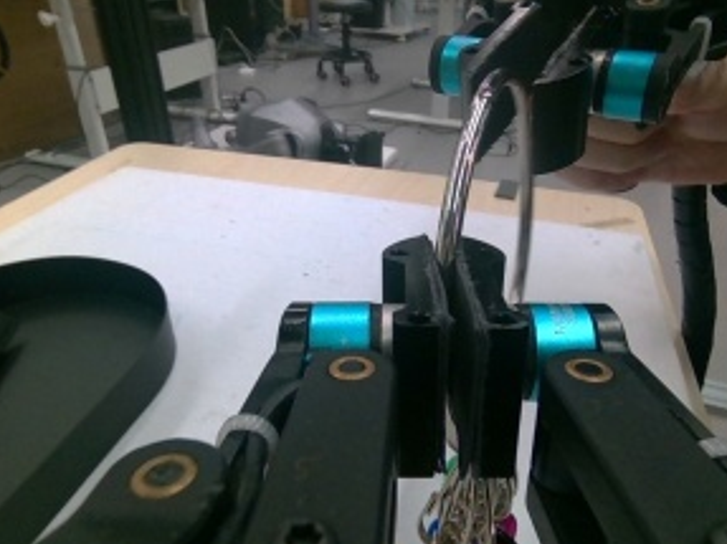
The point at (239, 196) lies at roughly 0.512 m from the camera.
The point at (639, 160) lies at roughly 0.212 m from the camera.
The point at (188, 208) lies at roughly 0.491 m from the camera.
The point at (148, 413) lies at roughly 0.286 m from the camera.
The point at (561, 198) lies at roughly 0.515 m from the camera.
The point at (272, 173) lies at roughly 0.586 m from the camera.
